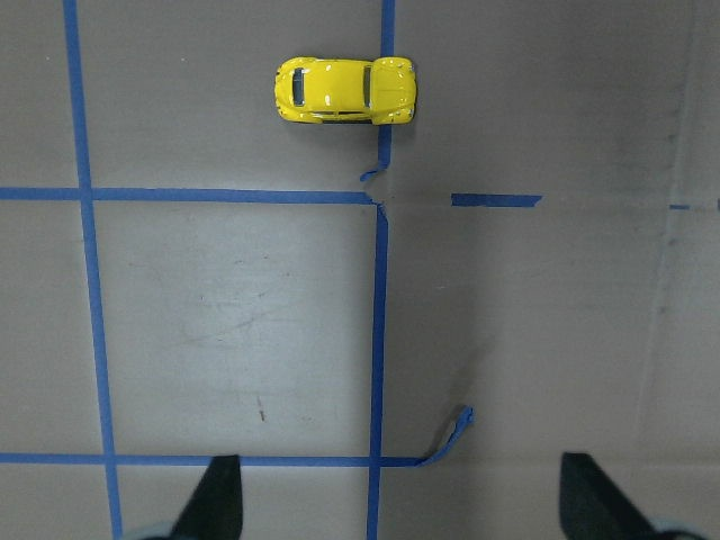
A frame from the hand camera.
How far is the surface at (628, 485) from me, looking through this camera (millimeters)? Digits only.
490
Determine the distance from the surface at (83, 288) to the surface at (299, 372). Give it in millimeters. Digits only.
197
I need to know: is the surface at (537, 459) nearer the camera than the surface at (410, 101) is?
no
